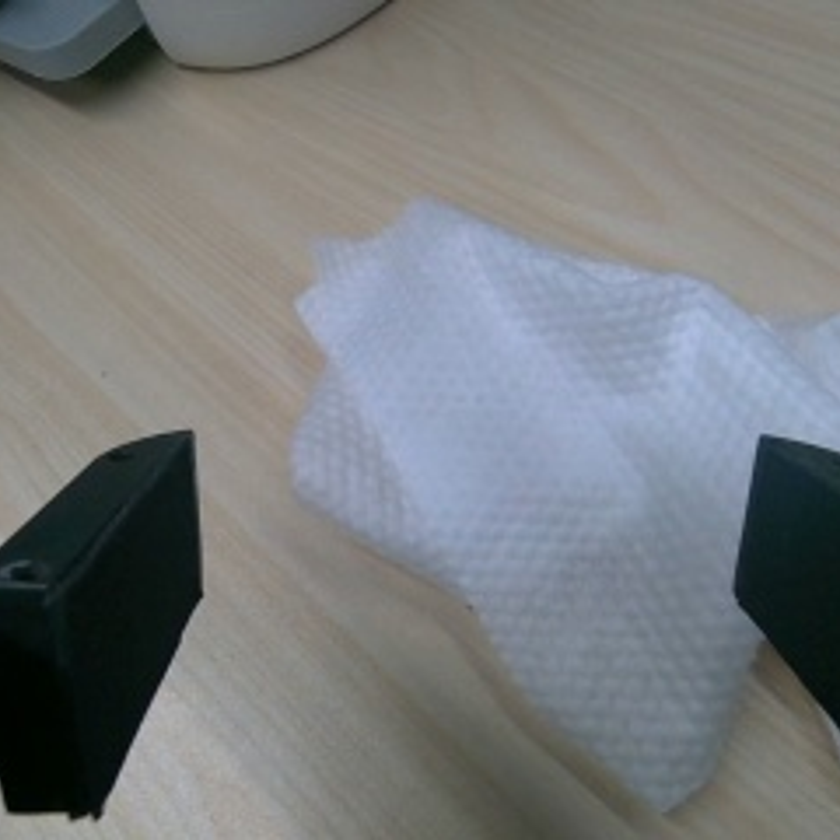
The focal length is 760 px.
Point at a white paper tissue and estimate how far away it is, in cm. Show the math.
Position in the image: (551, 393)
Edge pixels: (628, 783), (727, 299)
Size in the image = sqrt((727 - 628)^2 + (783 - 299)^2) = 494 px
Physical size: about 9.3 cm
Depth = focal length * physical size / size in the image = 760 * 9.3 / 494 = 14.3 cm
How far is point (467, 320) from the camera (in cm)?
16.5
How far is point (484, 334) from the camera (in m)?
0.163
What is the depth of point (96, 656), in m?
0.067
